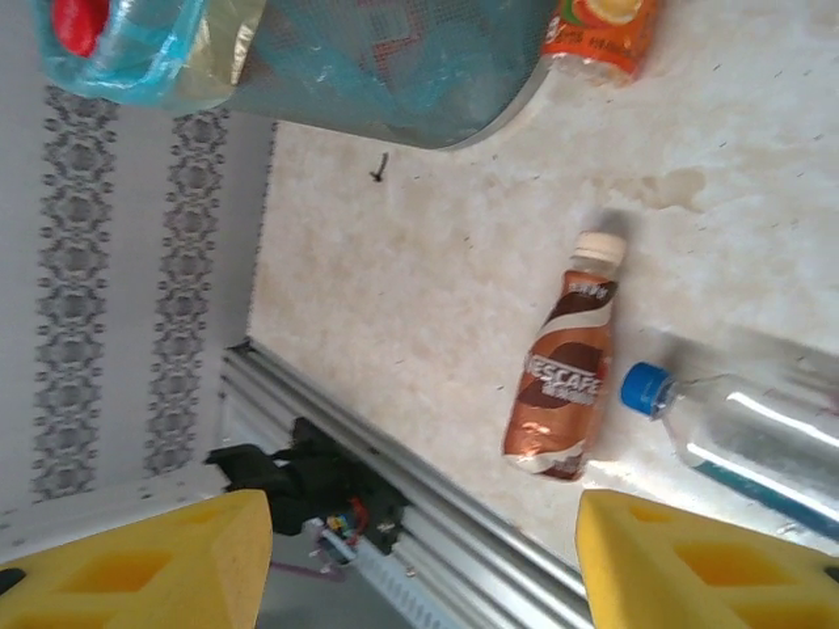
Prompt: Which object has the smaller footprint in reality, the brown bottle or the blue cap at (x=645, y=380)?
Response: the blue cap

Prompt: Express, in the camera's frame, the shift needed to bring the brown bottle at (x=555, y=422) to the location of the blue cap at (x=645, y=380): left/right, up/down, forward/back.
Response: 4.8 cm right; 2.9 cm up; 2.2 cm back

